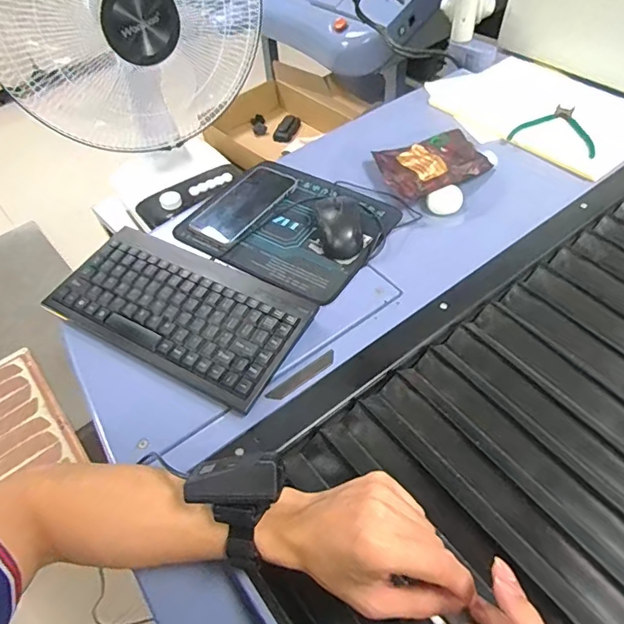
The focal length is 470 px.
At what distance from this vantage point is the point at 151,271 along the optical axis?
56.6 cm

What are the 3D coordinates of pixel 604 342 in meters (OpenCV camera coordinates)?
(0.321, 0.033, 0.517)

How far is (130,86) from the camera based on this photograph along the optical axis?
0.859m

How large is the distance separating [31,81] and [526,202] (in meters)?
0.811

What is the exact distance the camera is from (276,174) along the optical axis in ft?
2.259

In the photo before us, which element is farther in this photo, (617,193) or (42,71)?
(42,71)

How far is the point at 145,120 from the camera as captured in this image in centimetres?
92.7

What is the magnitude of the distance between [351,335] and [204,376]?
163 millimetres

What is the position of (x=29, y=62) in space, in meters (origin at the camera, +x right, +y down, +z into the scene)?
(-0.467, -0.412, 0.779)

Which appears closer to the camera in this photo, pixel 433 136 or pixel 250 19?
pixel 433 136

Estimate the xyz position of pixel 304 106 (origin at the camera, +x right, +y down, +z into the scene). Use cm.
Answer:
(-2.1, -59.9, 137.6)

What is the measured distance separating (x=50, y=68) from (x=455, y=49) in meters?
0.728

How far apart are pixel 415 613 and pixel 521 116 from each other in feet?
2.446

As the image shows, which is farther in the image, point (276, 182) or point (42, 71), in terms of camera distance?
point (42, 71)

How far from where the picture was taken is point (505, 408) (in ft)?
1.561

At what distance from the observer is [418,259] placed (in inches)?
23.40

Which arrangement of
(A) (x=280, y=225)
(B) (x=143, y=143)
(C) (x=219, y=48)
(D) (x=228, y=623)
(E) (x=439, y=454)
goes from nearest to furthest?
(D) (x=228, y=623) → (E) (x=439, y=454) → (A) (x=280, y=225) → (C) (x=219, y=48) → (B) (x=143, y=143)

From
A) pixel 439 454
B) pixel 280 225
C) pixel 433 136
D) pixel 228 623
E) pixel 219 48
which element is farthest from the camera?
pixel 219 48

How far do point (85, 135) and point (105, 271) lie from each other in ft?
1.525

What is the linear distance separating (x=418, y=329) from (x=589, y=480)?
0.698 ft

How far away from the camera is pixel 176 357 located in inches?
19.29

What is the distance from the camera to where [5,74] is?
77.5 centimetres

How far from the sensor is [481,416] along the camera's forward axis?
1.544ft
